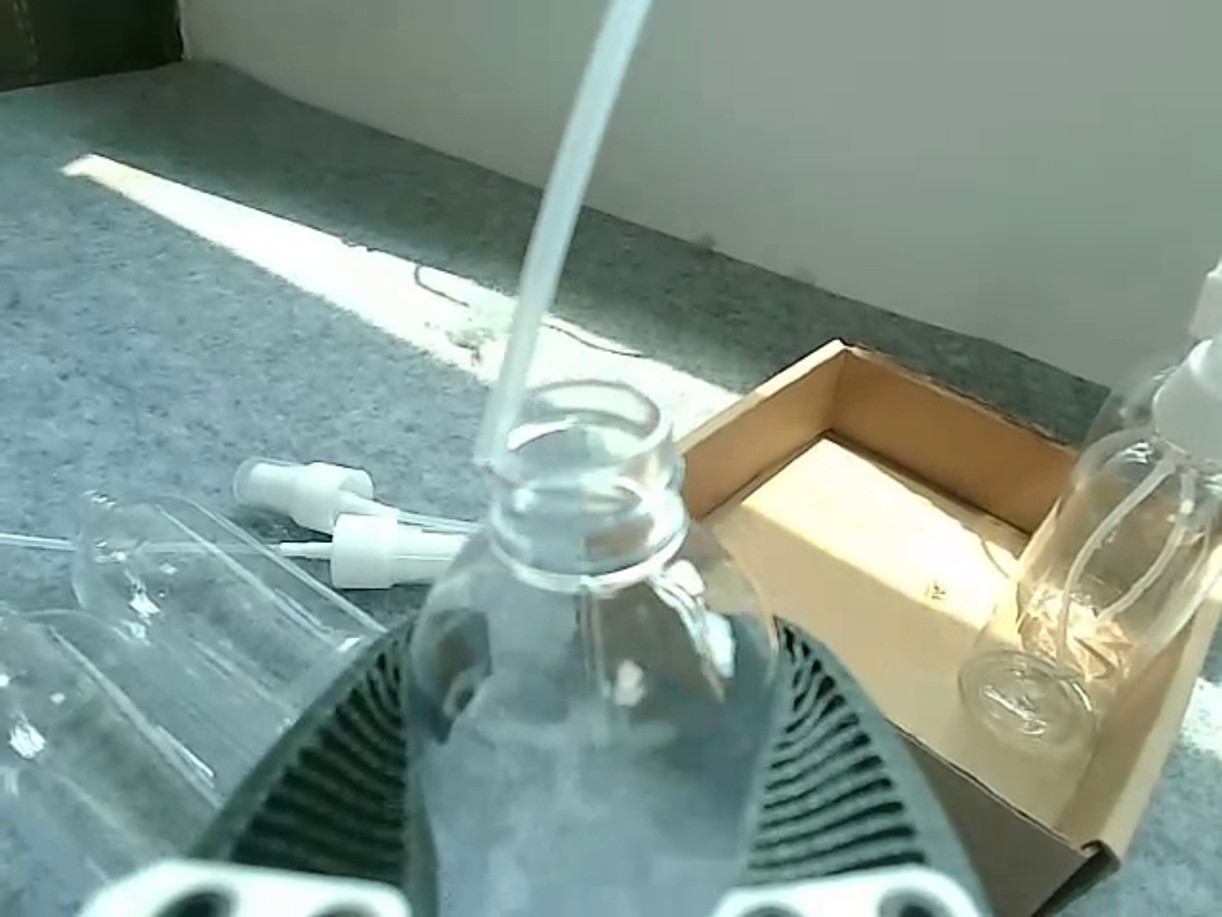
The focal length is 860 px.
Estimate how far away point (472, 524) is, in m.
0.296
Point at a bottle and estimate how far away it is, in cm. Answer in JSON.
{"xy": [592, 698], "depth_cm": 9.6}
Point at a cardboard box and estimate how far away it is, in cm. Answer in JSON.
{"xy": [871, 495], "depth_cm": 33.1}
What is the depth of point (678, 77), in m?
0.463
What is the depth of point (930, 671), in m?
0.268
